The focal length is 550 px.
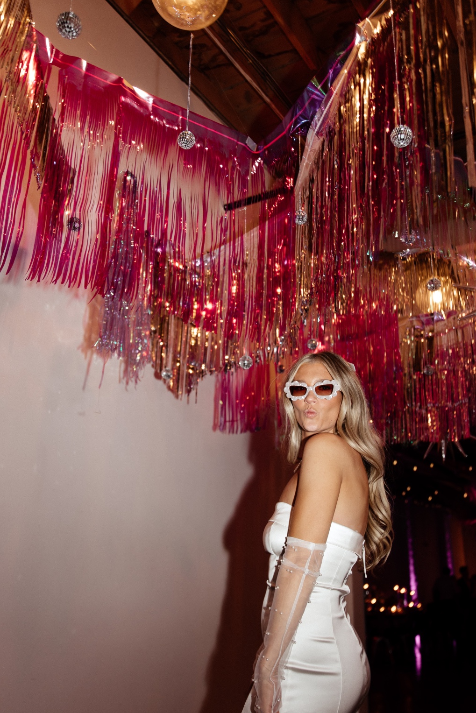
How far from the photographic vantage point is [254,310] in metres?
2.35

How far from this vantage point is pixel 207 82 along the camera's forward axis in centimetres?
368

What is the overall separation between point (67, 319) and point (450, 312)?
7.24ft

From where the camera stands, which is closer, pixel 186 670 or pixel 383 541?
pixel 383 541

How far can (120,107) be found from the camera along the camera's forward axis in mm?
1773

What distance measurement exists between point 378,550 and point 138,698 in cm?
154

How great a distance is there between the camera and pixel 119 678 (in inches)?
94.6

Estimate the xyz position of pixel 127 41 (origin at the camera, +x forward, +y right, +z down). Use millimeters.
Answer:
(3129, -623, -1782)

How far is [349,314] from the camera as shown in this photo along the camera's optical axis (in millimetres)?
3209

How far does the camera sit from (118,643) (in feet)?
7.98

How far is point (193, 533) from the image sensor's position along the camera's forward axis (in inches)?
118

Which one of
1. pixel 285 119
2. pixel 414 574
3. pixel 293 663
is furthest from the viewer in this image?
pixel 414 574

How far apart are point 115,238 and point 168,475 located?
1442 mm

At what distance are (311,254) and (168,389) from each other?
3.99 feet

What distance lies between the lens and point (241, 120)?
4.00m

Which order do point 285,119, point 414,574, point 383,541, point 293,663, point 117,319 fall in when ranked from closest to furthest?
1. point 293,663
2. point 383,541
3. point 285,119
4. point 117,319
5. point 414,574

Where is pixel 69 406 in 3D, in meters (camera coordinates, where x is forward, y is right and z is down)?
(2.46, -0.74, 0.22)

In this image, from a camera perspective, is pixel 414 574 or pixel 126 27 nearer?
pixel 126 27

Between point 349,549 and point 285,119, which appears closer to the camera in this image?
point 349,549

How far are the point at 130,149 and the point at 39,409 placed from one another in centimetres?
113

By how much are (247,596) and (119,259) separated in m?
2.30

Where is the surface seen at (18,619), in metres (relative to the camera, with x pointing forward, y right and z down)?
(2.06, -0.81, 0.97)

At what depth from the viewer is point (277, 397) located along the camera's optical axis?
319 cm
